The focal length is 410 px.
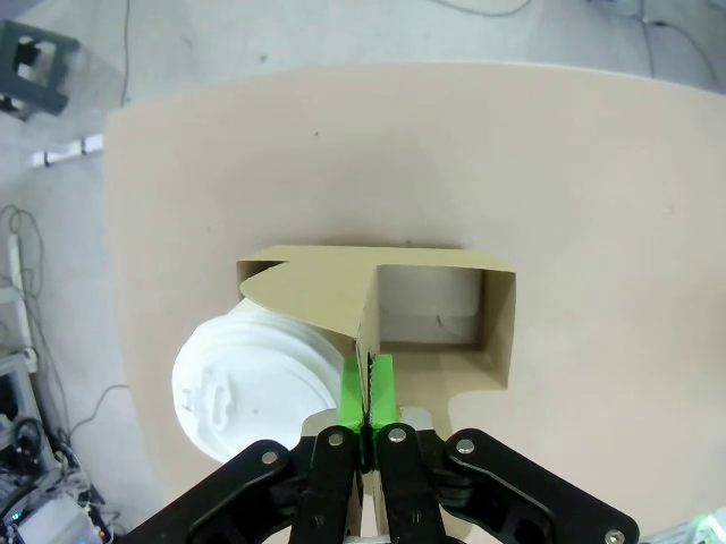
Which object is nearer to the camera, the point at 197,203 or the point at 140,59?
the point at 197,203

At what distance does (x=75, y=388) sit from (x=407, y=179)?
70.39 inches

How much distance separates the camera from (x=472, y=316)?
14.97 inches

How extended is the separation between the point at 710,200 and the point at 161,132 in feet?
2.011

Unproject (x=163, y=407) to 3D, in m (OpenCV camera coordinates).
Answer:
(-0.228, 0.149, 0.419)

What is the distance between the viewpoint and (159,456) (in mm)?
431

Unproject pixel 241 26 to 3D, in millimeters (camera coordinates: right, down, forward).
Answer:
(-401, -829, 1138)

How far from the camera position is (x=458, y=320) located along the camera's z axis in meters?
0.382

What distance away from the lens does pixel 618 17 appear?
1.016m

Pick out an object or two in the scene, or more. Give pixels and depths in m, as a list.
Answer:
- cup lid [260, 385]: 0.170 m

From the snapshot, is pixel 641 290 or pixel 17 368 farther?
pixel 17 368

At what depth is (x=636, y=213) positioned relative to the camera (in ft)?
1.167

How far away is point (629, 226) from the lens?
1.176 feet

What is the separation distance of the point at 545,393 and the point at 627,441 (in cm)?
14.5

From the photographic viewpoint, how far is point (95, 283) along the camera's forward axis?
1.356m

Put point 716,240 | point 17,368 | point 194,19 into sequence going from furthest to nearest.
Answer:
1. point 17,368
2. point 194,19
3. point 716,240

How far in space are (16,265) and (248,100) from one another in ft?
5.789

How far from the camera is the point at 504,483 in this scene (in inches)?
3.40
